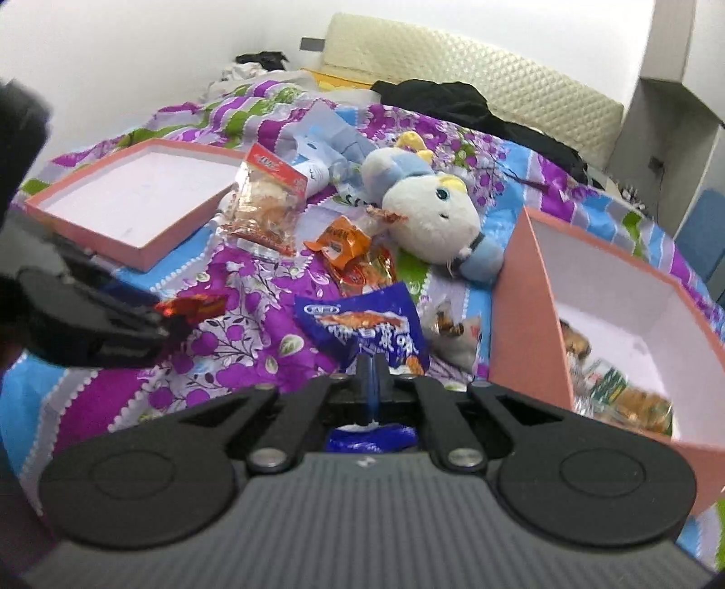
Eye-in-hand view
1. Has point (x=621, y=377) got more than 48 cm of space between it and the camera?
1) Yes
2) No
2
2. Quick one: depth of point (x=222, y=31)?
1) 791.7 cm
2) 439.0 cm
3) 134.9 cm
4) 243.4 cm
3
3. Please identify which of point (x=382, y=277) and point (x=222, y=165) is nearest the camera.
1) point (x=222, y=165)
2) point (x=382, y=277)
2
